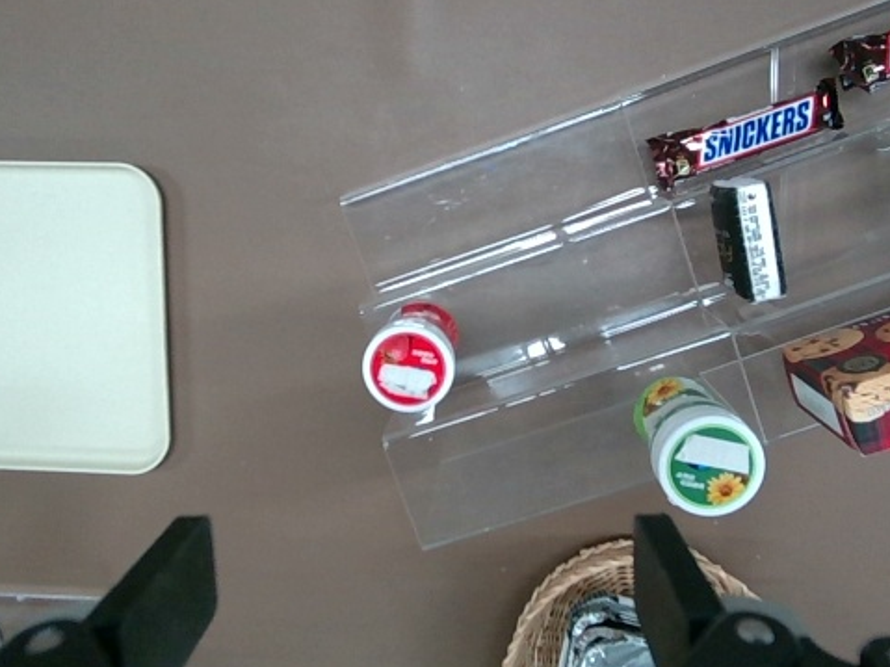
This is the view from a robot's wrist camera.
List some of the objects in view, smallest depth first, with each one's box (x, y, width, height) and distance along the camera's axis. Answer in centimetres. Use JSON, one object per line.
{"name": "white green-lidded container", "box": [634, 377, 132, 140], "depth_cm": 34.9}
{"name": "white red-lidded container", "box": [362, 301, 97, 111], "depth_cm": 42.2}
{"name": "black small box", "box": [710, 177, 76, 126], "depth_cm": 43.0}
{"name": "candy bar", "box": [648, 80, 196, 110], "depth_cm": 48.5}

